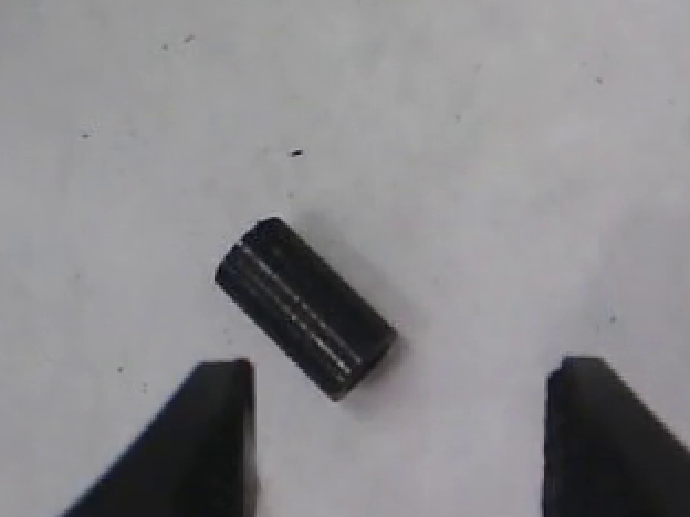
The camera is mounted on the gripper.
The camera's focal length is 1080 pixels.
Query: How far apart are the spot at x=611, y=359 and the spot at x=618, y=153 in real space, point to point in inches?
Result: about 1.5 inches
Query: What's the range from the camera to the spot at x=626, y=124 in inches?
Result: about 8.2 inches
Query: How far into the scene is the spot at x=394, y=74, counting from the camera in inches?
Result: about 8.6 inches
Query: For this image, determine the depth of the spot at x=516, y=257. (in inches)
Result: about 8.4 inches
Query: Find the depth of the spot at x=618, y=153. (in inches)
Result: about 8.2 inches
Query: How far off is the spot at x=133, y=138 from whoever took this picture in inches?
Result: about 9.0 inches
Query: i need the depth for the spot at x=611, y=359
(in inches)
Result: about 8.2 inches
